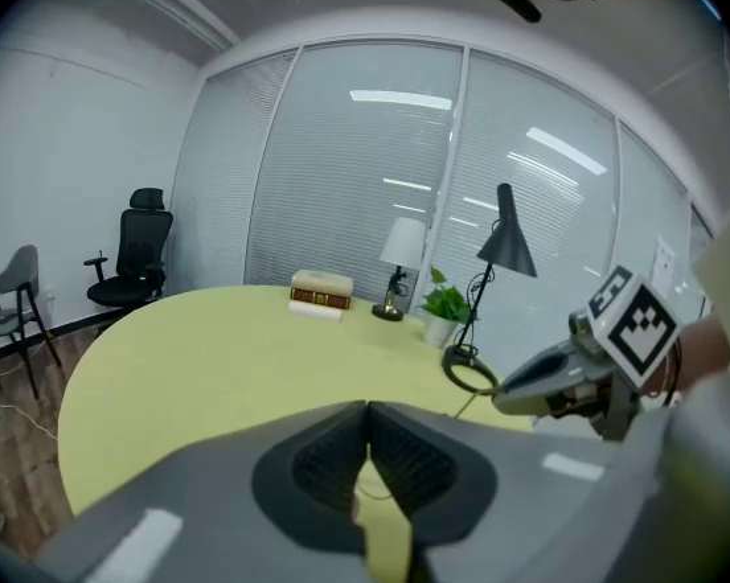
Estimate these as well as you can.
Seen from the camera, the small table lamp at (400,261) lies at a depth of 27.5 inches.
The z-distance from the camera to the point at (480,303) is 37.2 inches.
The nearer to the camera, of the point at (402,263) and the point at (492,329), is the point at (402,263).
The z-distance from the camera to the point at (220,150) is 46.0 inches.
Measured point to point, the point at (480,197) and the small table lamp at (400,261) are 23.9 inches apart.
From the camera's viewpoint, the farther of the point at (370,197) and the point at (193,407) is the point at (370,197).
